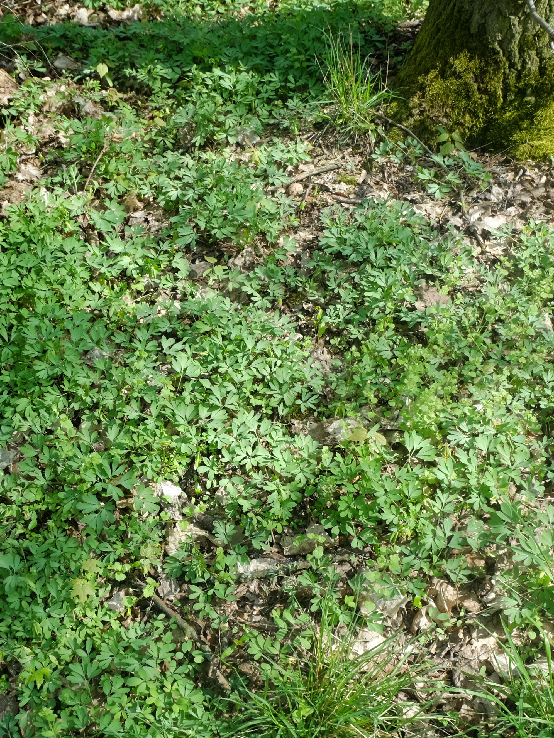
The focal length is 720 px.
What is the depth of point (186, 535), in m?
3.16
